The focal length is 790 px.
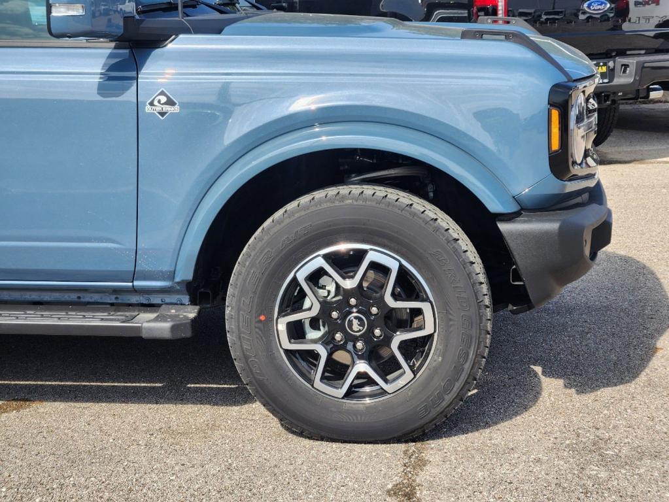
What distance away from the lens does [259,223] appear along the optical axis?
340 centimetres

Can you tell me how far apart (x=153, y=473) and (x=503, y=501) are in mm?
1209

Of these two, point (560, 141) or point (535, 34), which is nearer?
point (560, 141)

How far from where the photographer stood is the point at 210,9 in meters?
3.79

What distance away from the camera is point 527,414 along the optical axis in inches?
124

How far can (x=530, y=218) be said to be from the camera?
9.29 feet

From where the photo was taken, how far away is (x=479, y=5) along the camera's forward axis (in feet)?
26.0

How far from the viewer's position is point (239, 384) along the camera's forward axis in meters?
3.53

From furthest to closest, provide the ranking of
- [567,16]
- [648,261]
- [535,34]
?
[567,16], [648,261], [535,34]

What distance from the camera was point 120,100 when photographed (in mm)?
2812

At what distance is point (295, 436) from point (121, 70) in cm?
151

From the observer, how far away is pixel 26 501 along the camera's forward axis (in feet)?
8.62

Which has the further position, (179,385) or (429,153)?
(179,385)

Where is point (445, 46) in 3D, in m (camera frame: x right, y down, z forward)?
(0.40, -0.73, 2.83)

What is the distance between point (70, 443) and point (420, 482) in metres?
1.34

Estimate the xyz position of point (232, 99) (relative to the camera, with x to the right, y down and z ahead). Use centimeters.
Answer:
(-36, -54, 279)

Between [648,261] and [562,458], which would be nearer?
[562,458]

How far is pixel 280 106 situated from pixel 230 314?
0.78 m

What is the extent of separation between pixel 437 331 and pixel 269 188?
960mm

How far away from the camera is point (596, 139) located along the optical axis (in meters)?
8.68

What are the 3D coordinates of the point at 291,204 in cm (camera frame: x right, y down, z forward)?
(-16, -17, 288)

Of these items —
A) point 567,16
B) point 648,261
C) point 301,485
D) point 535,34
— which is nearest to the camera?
point 301,485

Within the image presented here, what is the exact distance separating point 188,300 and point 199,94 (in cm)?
80
